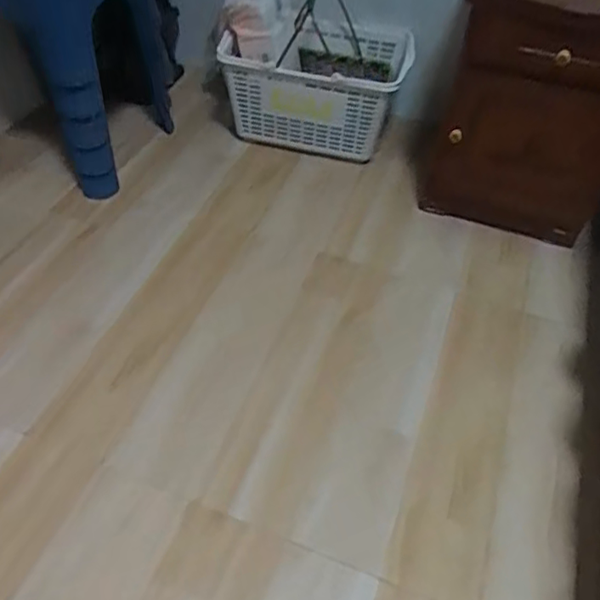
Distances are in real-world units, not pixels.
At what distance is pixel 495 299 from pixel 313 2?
688 millimetres

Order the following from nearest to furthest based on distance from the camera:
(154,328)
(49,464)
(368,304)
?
(49,464)
(154,328)
(368,304)

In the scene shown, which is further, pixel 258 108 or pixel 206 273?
pixel 258 108

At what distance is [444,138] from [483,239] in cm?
23.9

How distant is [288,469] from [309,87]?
760 mm

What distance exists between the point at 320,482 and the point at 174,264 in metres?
0.455

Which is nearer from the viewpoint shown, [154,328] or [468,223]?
[154,328]

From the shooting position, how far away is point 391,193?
1.294 metres

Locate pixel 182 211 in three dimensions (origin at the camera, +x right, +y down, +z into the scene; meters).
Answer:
(-0.240, -0.181, 1.192)

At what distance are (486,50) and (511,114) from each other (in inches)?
5.99

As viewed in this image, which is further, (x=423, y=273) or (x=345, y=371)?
(x=423, y=273)

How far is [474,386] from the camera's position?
3.293 ft

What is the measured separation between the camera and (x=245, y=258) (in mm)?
1148

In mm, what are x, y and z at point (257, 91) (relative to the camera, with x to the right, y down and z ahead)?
(-88, -438, 1225)

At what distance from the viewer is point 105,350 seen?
98.1 cm

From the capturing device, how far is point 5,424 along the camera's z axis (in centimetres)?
92.0

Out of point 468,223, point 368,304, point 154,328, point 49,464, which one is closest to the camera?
point 49,464

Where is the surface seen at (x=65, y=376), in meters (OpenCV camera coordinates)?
(-0.390, 0.128, 0.968)

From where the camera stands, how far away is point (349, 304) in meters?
1.114

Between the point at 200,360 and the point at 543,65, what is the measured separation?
0.800m

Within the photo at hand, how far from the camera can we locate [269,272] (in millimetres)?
1125

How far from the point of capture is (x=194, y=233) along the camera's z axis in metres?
1.150

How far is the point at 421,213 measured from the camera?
124.6cm
